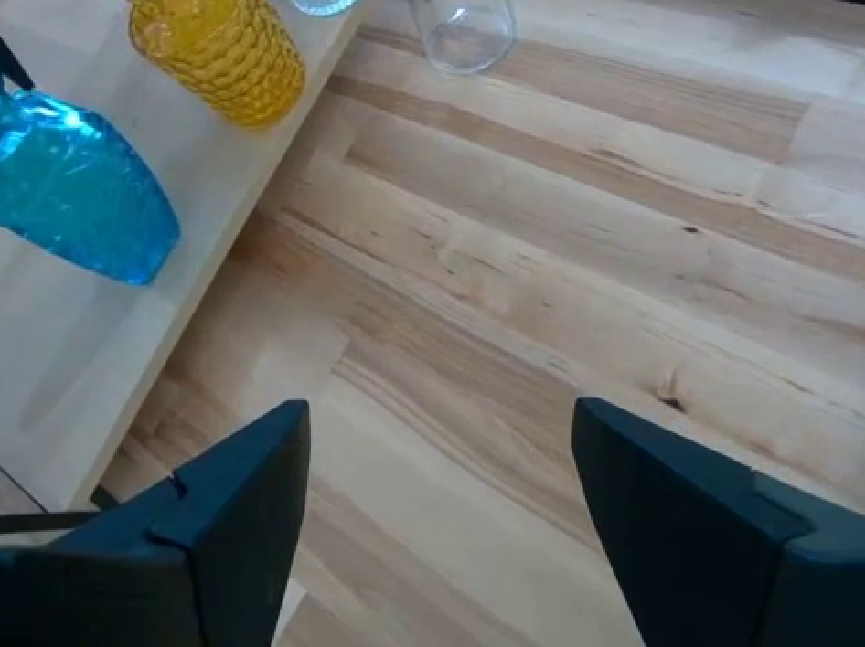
fingertips to the yellow vase located at (209, 35), forward component along the gripper's pointing direction only? In cm, please. Answer: 22.5 cm
How far is the yellow vase located at (209, 35) displaced sideways from the gripper fingers? In cm, please. Answer: left: 10.2 cm
